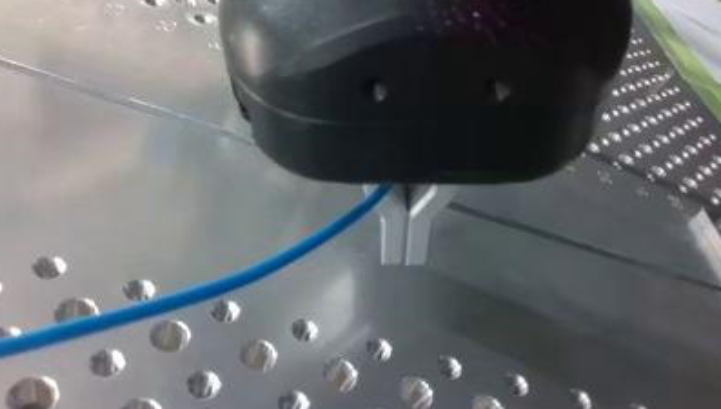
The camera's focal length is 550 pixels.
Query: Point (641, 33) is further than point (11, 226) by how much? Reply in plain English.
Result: 34.4 cm behind.
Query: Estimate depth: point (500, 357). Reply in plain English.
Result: That's 15.3 cm.
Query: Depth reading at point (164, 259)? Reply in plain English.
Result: About 13.8 cm.
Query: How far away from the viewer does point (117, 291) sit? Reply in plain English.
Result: It's roughly 12.7 cm from the lens.
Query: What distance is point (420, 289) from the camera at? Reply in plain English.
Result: I'd say 16.1 cm.
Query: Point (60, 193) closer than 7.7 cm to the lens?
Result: No.
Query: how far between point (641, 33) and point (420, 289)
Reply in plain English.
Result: I get 41.9 cm.
